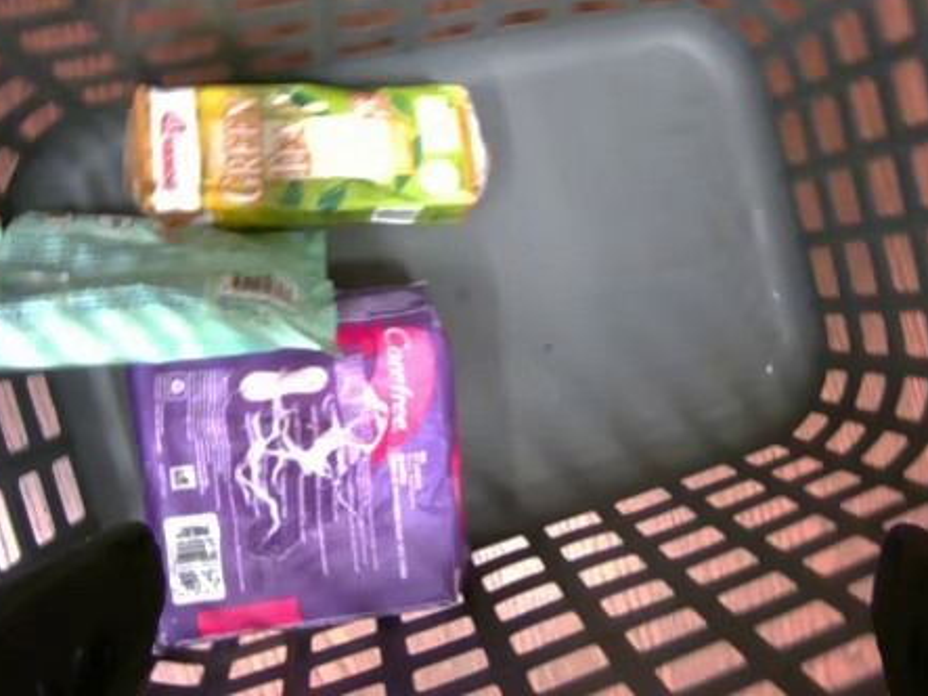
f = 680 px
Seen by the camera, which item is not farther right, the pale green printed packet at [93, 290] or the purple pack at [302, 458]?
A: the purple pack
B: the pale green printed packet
B
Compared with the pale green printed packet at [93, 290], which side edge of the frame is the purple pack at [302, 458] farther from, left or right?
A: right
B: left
B
